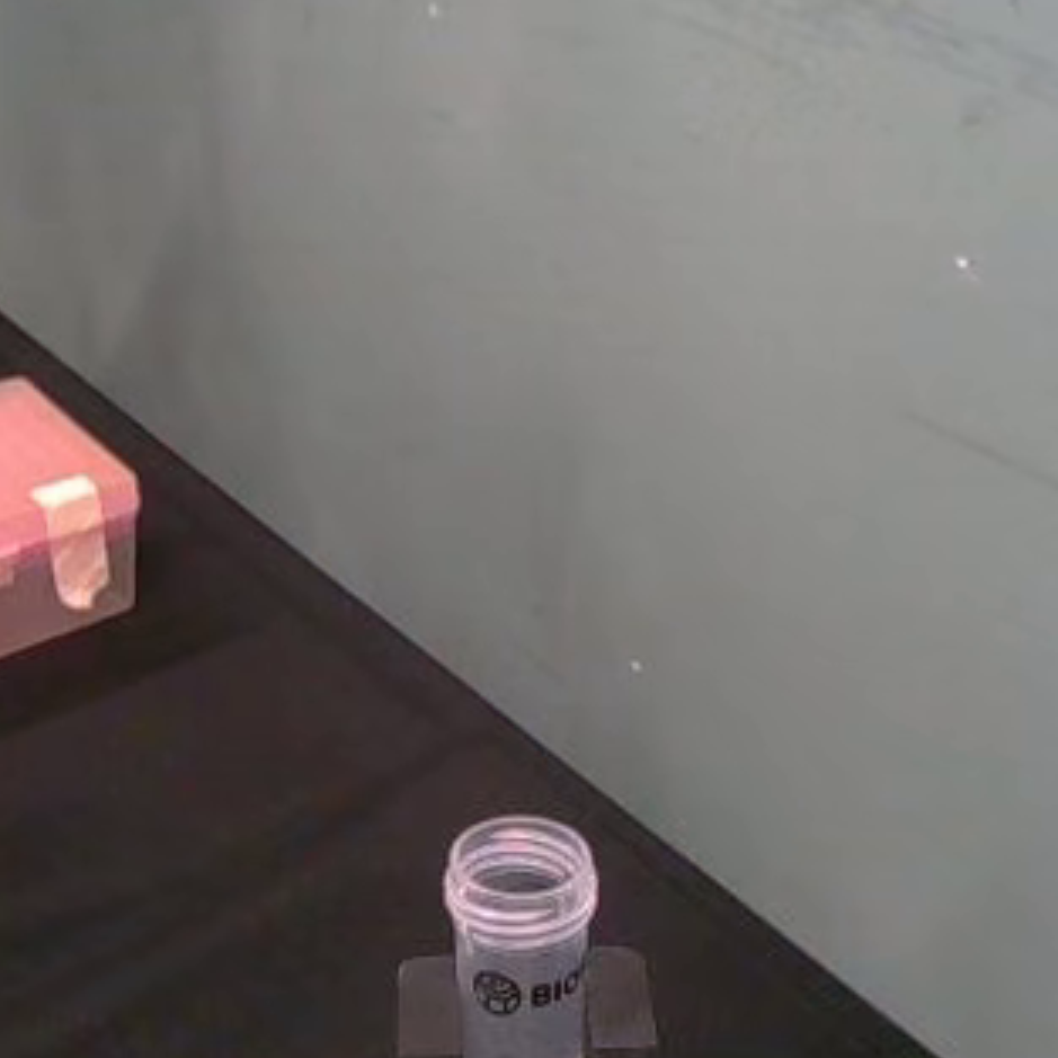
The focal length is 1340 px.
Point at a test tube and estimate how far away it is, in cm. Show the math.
Pixel: (522, 873)
Opposite edges: (464, 1042), (583, 1042)
Apparent size = 583 − 464 = 119 px
True size ≈ 1.3 cm
Depth = focal length × true size ÷ apparent size = 1340 × 1.3 ÷ 119 = 14.6 cm
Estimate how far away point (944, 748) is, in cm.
74.5
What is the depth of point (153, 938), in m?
0.35
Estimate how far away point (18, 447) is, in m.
0.44
